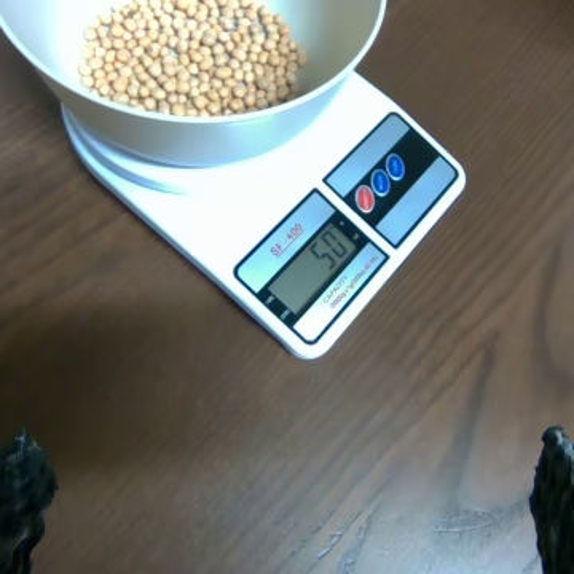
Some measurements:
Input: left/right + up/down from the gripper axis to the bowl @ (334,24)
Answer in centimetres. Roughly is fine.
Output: Shift 2cm to the right and 8cm up.
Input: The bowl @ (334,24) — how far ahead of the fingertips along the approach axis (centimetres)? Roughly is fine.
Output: Something like 22cm.
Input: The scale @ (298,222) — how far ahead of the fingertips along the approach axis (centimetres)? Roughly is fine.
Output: Something like 19cm.
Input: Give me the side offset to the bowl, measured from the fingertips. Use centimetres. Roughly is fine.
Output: Roughly 2cm to the right.
